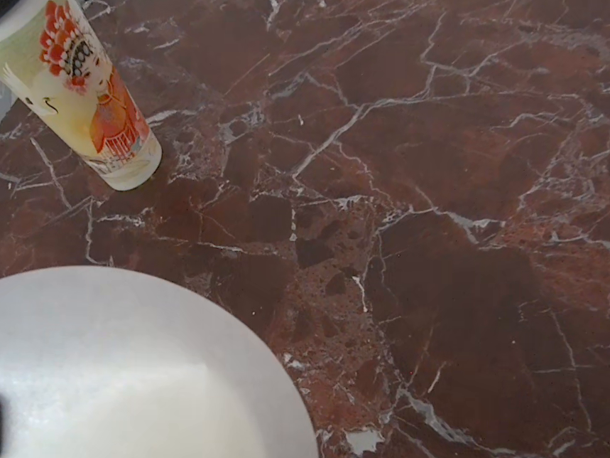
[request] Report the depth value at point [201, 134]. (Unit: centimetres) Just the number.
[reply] 45.8
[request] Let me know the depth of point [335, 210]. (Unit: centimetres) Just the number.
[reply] 36.4
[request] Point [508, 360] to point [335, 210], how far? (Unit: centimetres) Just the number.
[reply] 15.5
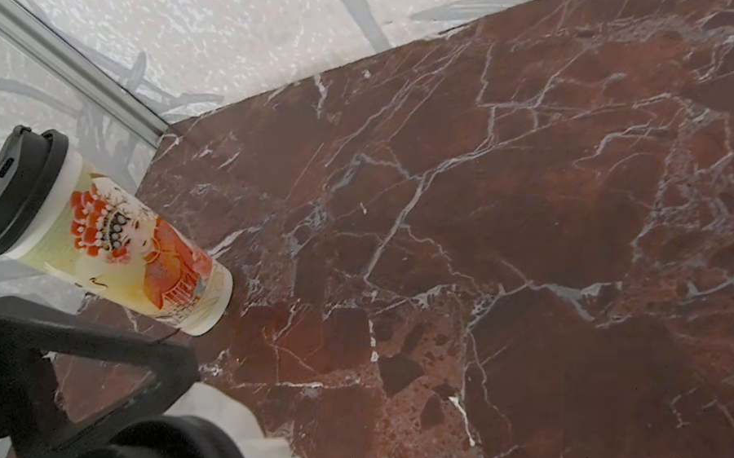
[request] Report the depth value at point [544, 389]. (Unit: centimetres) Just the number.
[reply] 27.1
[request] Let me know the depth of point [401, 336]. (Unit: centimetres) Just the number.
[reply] 33.4
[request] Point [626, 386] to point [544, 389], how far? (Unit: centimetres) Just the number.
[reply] 3.6
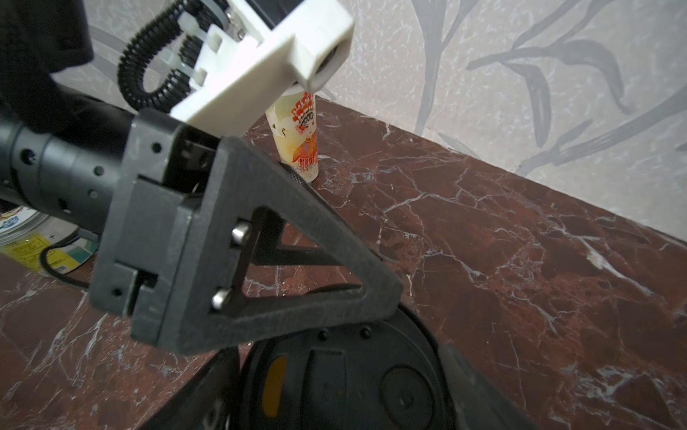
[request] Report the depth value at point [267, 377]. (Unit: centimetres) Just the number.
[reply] 8.9
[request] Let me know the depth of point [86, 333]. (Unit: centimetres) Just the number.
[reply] 29.2
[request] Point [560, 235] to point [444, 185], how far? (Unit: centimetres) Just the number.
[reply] 16.7
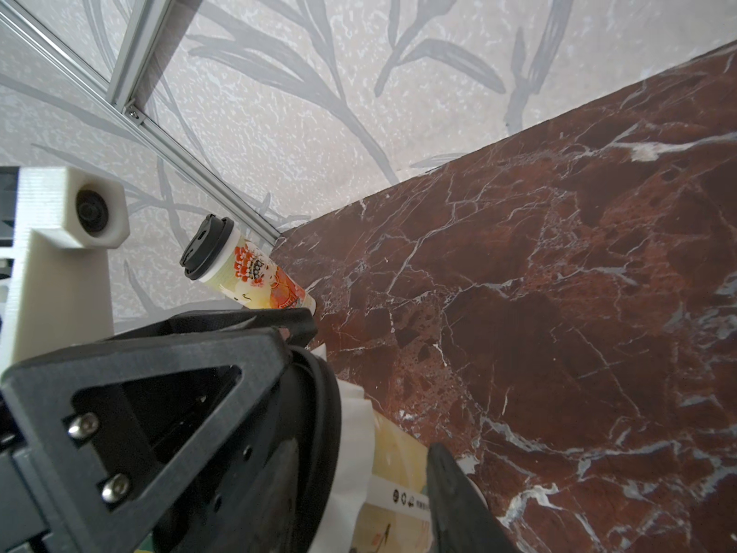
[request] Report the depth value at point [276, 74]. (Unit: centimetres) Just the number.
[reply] 47.5
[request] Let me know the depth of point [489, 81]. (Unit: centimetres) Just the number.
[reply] 39.8
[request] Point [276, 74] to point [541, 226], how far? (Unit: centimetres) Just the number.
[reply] 42.9
